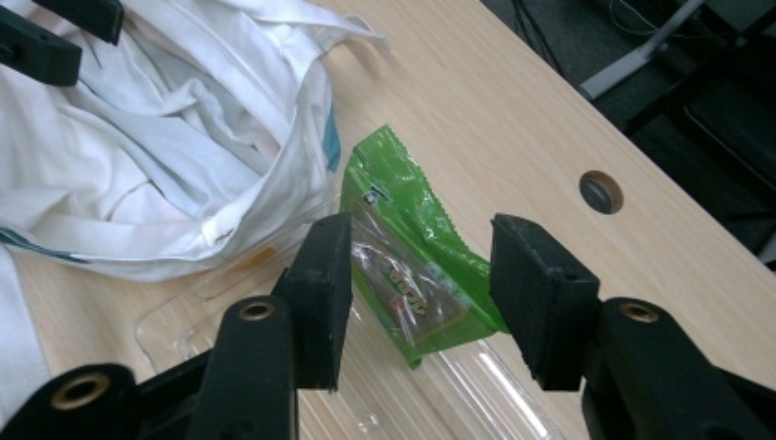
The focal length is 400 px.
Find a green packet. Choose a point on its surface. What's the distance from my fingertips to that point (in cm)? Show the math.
Where the fingertips would meet: pixel (418, 250), depth ≈ 11.2 cm
Green packet: pixel (418, 274), depth ≈ 20.3 cm
Ahead = object depth - fingertip depth = 20.3 - 11.2 = 9.1 cm
Right of the fingertips ≈ 0.7 cm
Down from the fingertips ≈ 1.9 cm
Straight-line distance = √(ahead² + right² + down²) = √(9.1² + 0.7² + 1.9²) = 9.3 cm
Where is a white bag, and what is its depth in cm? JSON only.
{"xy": [165, 160], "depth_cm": 29.8}
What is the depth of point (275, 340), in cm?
6.2
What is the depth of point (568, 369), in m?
0.08
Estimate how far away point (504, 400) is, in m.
0.30
